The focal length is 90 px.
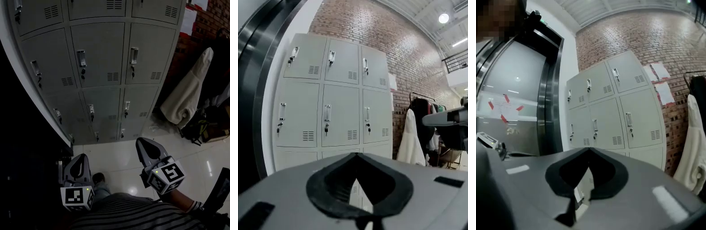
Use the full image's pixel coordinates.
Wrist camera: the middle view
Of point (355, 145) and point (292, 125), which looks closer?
point (292, 125)

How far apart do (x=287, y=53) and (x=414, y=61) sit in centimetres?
256.3

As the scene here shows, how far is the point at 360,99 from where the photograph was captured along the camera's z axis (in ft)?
2.101

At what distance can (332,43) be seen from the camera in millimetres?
594

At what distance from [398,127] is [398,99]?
462 mm

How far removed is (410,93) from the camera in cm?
117.6

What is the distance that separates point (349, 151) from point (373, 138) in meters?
0.214

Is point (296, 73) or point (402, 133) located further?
point (402, 133)

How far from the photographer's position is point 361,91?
650 mm

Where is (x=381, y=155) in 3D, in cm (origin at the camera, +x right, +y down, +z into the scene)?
(23.1, 33.0, 66.4)

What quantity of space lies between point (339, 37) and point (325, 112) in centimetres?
124.3

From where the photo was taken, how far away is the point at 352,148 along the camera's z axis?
0.589 metres

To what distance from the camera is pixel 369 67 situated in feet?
2.284

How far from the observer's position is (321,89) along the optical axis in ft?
1.810

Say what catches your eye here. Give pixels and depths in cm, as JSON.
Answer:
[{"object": "lockers", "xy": [337, 111], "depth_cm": 57.8}]

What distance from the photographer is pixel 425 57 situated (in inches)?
83.26

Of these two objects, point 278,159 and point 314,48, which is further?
point 314,48

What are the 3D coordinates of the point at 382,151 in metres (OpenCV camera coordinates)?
(0.242, 0.303, 0.671)
